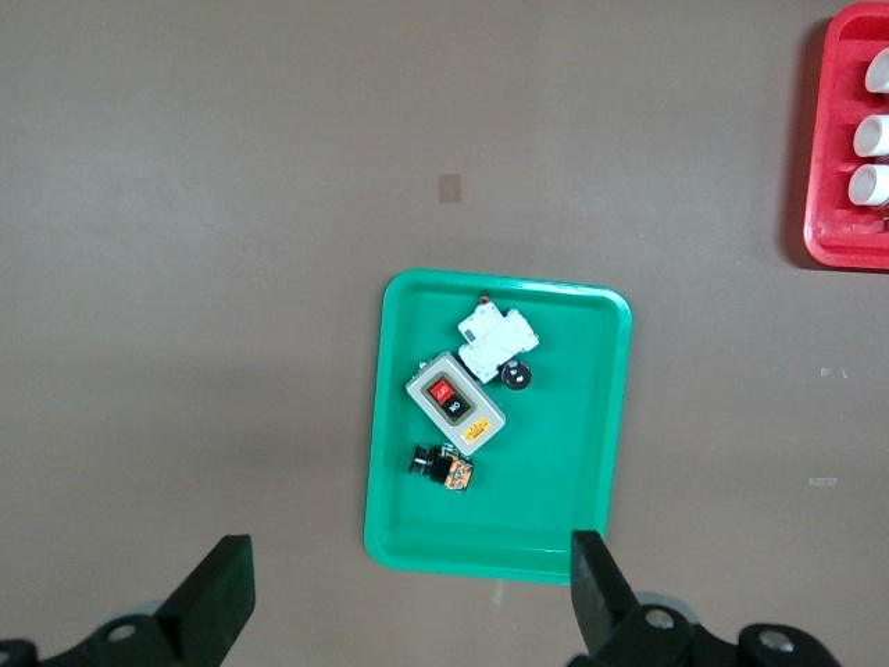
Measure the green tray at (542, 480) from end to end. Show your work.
Physical size ~ 32.8 cm
Endpoints: (482, 575), (510, 278)
Apparent size = sqrt((510 - 482)**2 + (575 - 278)**2) = 298 px
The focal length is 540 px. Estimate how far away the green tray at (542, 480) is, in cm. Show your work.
Depth = focal length * physical size / apparent size = 540 * 32.8 / 298 = 59.4 cm
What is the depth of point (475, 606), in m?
0.627
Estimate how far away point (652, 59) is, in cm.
56.3
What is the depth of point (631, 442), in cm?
60.9
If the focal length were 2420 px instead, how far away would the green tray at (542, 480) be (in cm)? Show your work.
Depth = focal length * physical size / apparent size = 2420 * 32.8 / 298 = 266.4 cm
